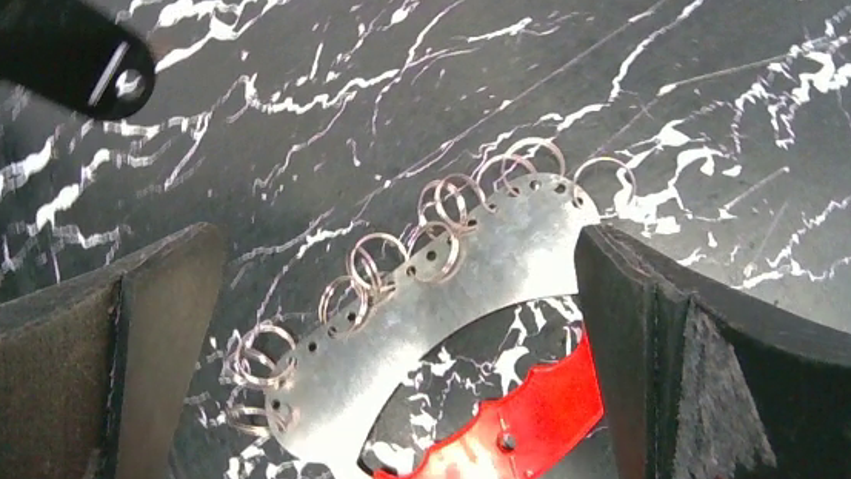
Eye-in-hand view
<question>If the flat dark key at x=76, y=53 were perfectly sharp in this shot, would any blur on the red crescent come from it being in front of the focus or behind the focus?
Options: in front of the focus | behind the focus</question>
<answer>behind the focus</answer>
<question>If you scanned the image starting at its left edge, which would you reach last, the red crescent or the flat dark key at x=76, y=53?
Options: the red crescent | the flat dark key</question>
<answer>the red crescent</answer>
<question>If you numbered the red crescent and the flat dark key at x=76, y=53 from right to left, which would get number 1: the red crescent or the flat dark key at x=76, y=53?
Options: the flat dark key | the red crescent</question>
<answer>the red crescent</answer>
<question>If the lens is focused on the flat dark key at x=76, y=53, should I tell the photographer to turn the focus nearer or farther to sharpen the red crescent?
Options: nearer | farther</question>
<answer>farther</answer>
